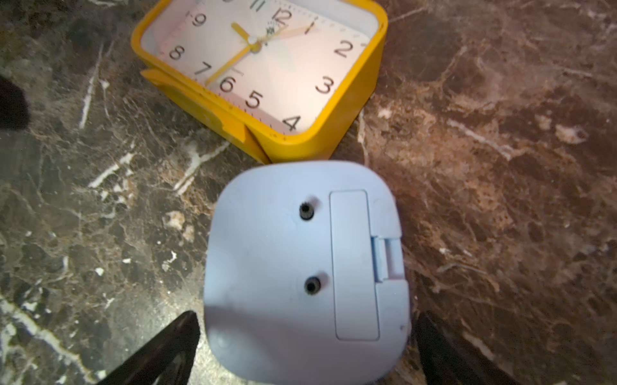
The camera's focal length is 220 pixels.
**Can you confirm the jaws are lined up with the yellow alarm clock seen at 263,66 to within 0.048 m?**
no

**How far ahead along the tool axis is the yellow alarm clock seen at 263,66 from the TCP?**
Counting only the direction the gripper points, the yellow alarm clock seen at 263,66 is ahead of the jaw tips by 0.096 m.

